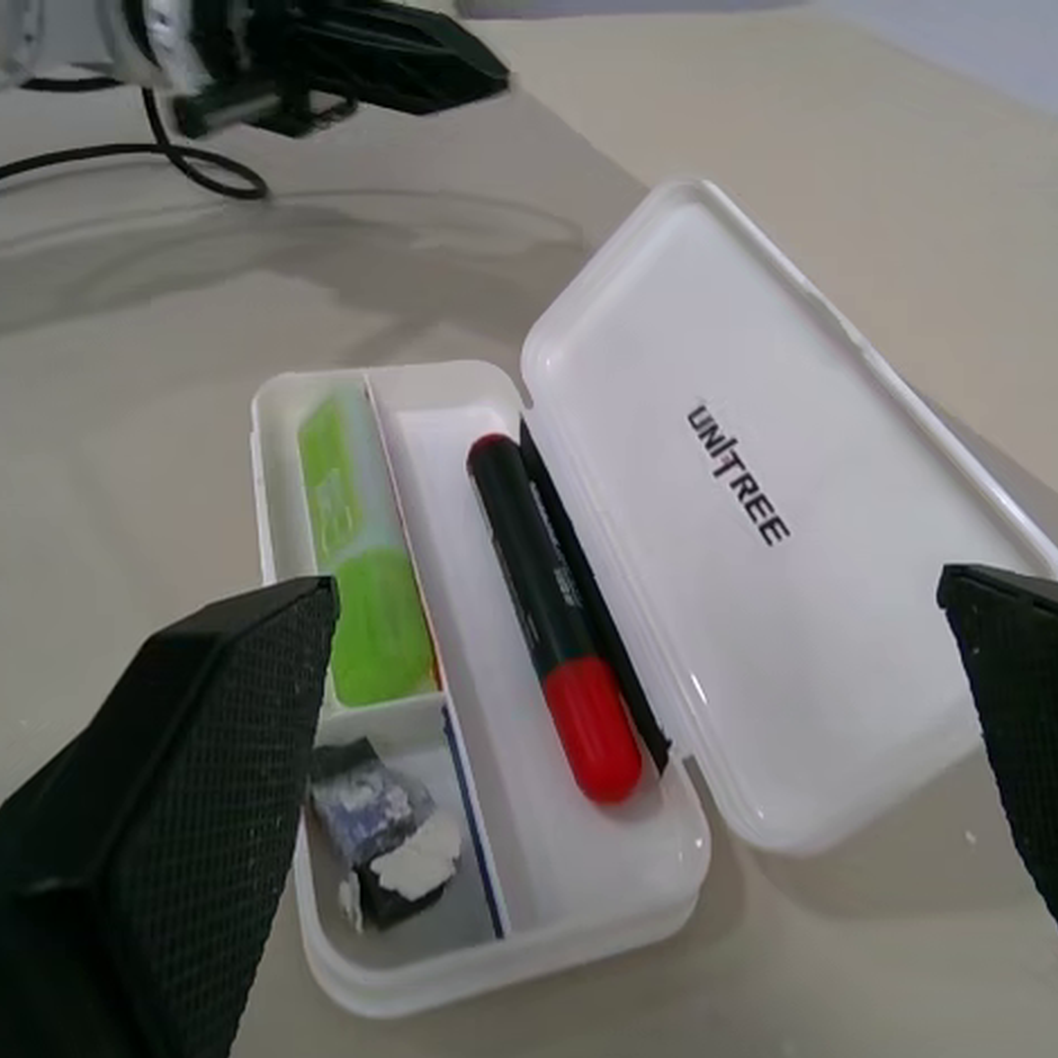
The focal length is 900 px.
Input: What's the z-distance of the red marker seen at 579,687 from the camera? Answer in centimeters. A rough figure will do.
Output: Approx. 22 centimeters
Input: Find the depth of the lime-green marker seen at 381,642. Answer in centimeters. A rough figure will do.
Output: Approx. 22 centimeters
